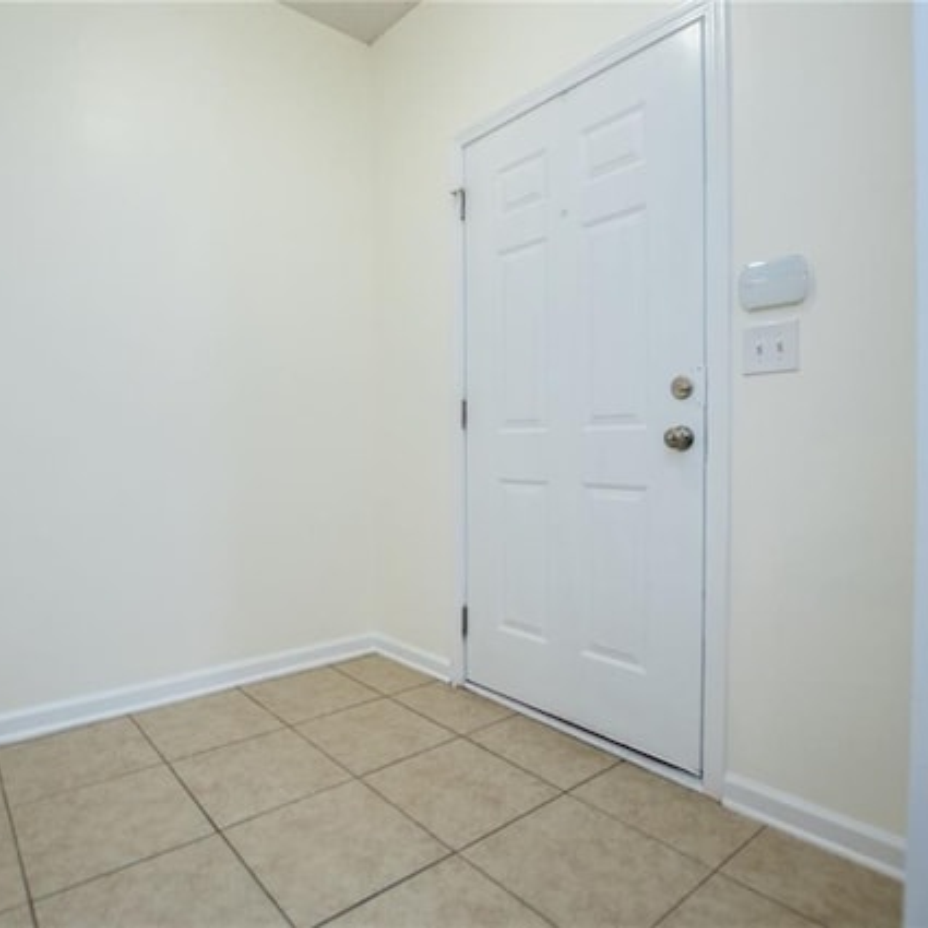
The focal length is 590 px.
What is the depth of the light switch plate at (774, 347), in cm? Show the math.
Endpoints: (741, 347), (799, 347)
Actual size ≈ 14.6 cm
Size in pixels = 799 − 741 = 58 px
Depth = focal length × actual size ÷ size in pixels = 590 × 14.6 ÷ 58 = 148.5 cm
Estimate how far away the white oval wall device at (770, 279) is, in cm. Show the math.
Endpoints: (736, 289), (811, 276)
Actual size ≈ 18.8 cm
Size in pixels = √((811 − 736)² + (289 − 276)²) = 76 px
Depth = focal length × actual size ÷ size in pixels = 590 × 18.8 ÷ 76 = 145.9 cm
